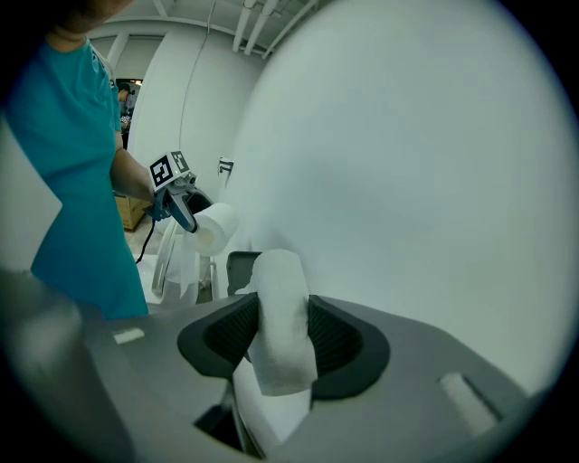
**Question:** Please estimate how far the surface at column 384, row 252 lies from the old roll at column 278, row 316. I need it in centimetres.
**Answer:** 11 cm

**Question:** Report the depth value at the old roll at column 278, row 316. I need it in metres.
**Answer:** 0.10 m

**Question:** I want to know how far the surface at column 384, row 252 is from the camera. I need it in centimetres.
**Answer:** 11 cm

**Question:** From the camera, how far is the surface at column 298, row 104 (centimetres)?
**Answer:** 27 cm

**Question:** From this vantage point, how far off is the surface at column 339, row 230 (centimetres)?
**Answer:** 16 cm

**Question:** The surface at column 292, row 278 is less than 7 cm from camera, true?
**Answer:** no

